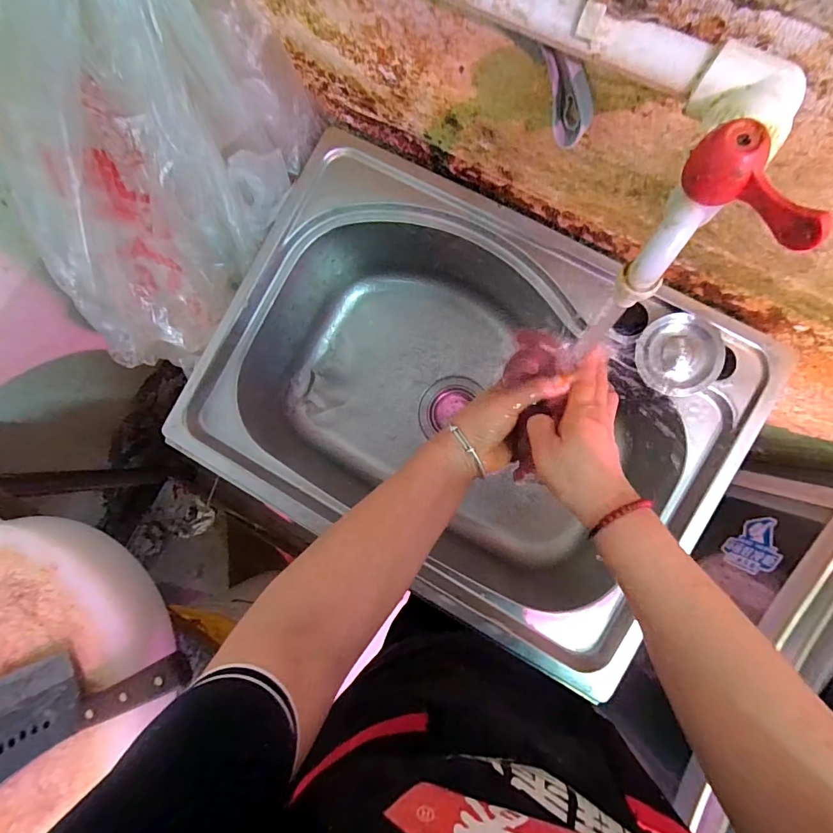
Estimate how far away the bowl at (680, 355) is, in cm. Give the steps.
Endpoints: (634, 355), (726, 355)
Real span ≈ 9.4 cm
Apparent span = 726 − 634 = 92 px
Focal length ≈ 430 px
Distance = focal length × real span / apparent span = 430 × 9.4 / 92 = 43.9 cm
